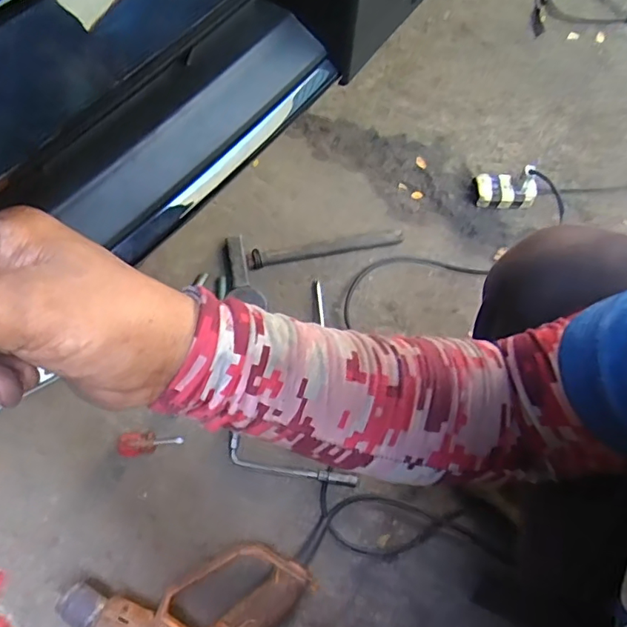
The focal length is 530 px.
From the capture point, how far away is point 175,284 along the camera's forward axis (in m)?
0.759

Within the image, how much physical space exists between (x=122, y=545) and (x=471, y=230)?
64.6cm

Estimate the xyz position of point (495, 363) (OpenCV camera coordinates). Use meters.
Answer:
(0.103, 0.028, 0.308)

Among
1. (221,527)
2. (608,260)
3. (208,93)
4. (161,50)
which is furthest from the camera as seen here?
(221,527)

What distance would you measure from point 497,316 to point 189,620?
0.500 metres

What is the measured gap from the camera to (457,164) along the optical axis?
831mm

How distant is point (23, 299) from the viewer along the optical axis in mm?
180

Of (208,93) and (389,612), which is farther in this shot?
(389,612)

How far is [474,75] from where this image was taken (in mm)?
920

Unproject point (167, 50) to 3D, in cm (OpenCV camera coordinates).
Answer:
(-6.2, -11.3, 21.7)

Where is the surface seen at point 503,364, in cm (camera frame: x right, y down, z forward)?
(10.8, 2.9, 30.9)

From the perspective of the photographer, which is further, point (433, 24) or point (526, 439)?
point (433, 24)

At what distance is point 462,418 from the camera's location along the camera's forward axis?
29.8cm

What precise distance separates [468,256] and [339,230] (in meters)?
0.194

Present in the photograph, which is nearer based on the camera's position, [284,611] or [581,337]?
[581,337]

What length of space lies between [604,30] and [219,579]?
105.9 cm

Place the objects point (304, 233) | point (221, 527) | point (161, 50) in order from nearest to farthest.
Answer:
point (161, 50) < point (221, 527) < point (304, 233)

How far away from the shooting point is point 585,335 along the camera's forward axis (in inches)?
11.14

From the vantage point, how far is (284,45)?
1.102 ft

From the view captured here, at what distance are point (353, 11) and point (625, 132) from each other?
2.402 ft

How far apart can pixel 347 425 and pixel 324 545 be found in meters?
0.429

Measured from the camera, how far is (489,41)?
3.081ft

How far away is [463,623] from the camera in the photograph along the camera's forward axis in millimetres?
633
